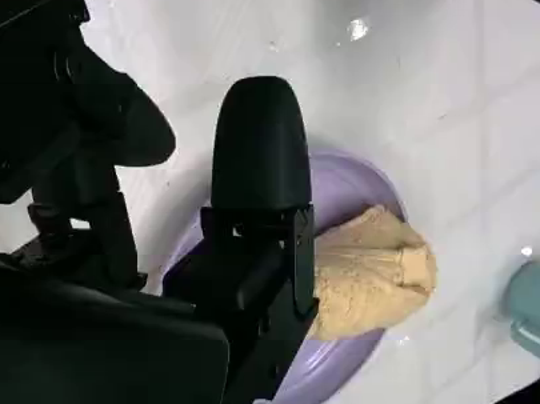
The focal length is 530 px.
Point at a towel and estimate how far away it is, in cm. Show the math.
Location: (376, 271)
Edge pixels: (371, 329), (379, 205)
Size in pixels = √((379 − 371)² + (329 − 205)²) = 124 px
Real size ≈ 8.6 cm
Depth = focal length × real size / size in pixels = 530 × 8.6 / 124 = 36.8 cm
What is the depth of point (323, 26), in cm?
32.5
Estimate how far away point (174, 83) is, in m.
0.286
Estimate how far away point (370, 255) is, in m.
0.342
